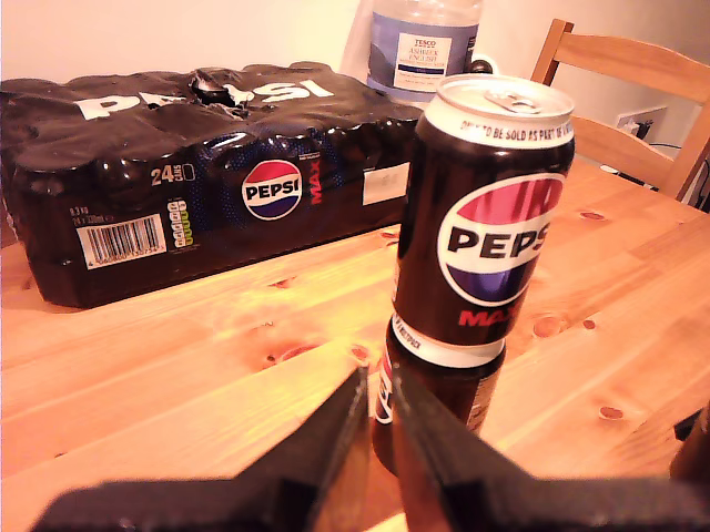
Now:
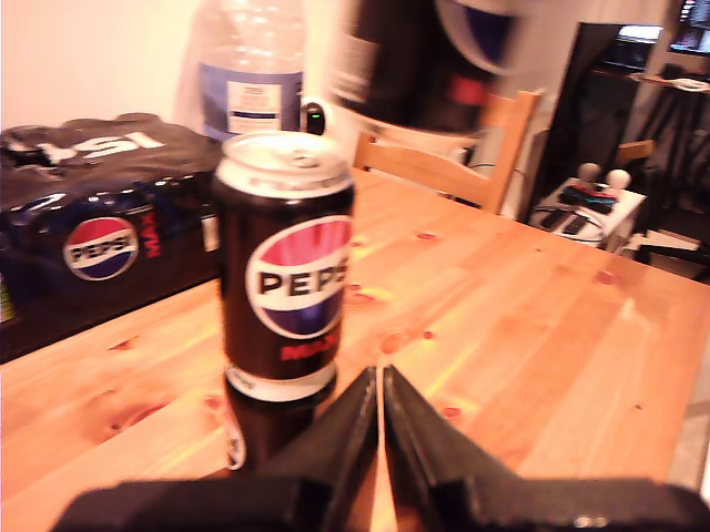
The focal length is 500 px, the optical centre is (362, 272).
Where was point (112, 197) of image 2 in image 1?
[286, 142]
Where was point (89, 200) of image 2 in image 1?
[268, 141]
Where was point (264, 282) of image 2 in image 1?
[458, 238]
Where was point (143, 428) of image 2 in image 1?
[295, 364]
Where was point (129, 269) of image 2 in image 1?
[292, 213]
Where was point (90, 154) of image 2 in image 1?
[268, 98]
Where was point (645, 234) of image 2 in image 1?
out of view
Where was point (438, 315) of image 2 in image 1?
[602, 304]
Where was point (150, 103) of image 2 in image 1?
[318, 54]
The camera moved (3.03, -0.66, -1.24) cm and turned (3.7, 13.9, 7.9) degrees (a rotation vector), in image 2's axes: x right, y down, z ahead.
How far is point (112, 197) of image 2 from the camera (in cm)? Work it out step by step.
Match in image 1: (286, 142)
Lens distortion: small
Corrected for the turn = (286, 142) rotated by (-3.7, -13.9, -7.9) degrees = (140, 189)
Shift in x = 140 - 112 = 28 px
Pixels from centre = 140 - 362 = -222 px
Depth = (focal length · move right - pixels from centre · move ahead) / shift = (500 · 3.03 - (-222) · (-1.24)) / 28 = (1515 - 275.28) / 28 = 1239.72 / 28 = 44.3 cm
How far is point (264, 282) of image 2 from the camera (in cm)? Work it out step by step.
Match in image 1: (458, 238)
Lens distortion: small
Corrected for the turn = (458, 238) rotated by (-3.7, -13.9, -7.9) degrees = (333, 266)
Shift in x = 333 - 264 = 69 px
Pixels from centre = 333 - 362 = -29 px
Depth = (focal length · move right - pixels from centre · move ahead) / shift = (500 · 3.03 - (-29) · (-1.24)) / 69 = (1515 - 35.96) / 69 = 1479.04 / 69 = 21.4 cm
